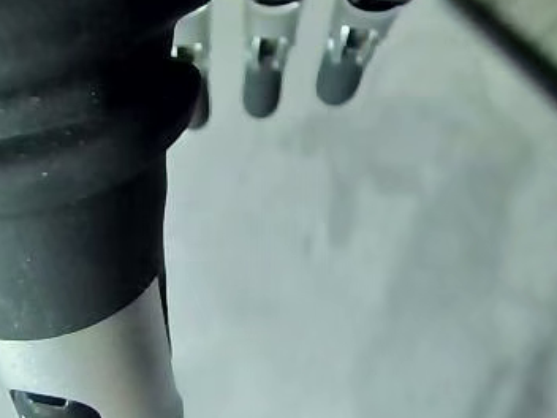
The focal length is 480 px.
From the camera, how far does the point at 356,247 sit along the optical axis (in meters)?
0.430

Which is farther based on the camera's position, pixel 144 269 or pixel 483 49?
pixel 483 49

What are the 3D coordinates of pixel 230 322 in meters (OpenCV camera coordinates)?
(-0.036, 0.082, 0.353)

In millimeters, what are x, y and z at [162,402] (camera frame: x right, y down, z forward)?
(-21, 35, 87)

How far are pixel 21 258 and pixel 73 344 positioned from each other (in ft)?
0.057

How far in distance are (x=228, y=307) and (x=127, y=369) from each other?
286 millimetres

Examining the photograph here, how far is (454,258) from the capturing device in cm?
47.1

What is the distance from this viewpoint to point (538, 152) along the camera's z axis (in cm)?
59.5

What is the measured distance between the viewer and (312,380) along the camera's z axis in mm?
361

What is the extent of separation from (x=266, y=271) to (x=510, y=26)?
1.554 feet

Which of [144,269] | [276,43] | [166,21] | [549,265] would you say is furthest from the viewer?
[549,265]

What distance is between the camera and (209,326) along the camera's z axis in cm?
34.5

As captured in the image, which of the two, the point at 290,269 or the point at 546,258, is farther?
the point at 546,258

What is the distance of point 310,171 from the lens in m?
0.445

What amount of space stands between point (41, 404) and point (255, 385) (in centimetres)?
28.5

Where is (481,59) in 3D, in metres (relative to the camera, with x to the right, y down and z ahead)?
(0.265, -0.197, 0.635)

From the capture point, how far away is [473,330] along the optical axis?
44.3cm

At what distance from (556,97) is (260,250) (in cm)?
47.6

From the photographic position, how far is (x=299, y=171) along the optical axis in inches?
17.29

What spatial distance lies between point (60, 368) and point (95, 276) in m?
0.017

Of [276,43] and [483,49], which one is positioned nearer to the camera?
[276,43]

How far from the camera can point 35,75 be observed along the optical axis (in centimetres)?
4.4

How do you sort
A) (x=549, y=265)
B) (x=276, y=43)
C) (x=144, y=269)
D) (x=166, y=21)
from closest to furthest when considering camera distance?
1. (x=166, y=21)
2. (x=144, y=269)
3. (x=276, y=43)
4. (x=549, y=265)
